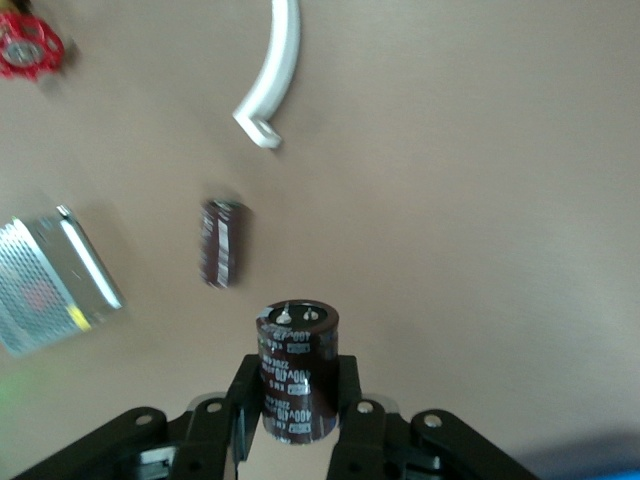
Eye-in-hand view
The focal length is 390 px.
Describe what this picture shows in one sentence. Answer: A black gripper holds a dark brown cylindrical capacitor above a plain beige surface, where a smaller dark cylinder, a perforated metal box, a curved white piece and a red handwheel are lying.
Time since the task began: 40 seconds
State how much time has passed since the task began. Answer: 40 seconds have passed since the task began.
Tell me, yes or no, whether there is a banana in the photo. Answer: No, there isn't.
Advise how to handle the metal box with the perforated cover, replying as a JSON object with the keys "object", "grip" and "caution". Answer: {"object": "perforated metal box", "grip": "hold it firmly by opposite sides", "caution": "avoid pressing on the perforated cover and watch for sharp metal edges"}
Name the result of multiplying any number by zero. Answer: Zero.
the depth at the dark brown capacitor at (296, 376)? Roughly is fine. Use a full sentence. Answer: From the viewpoint of this photo, the dark brown capacitor at (296, 376) is 5 inches away.
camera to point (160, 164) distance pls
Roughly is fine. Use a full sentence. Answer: Point (160, 164) has a depth from the camera of 12 inches.
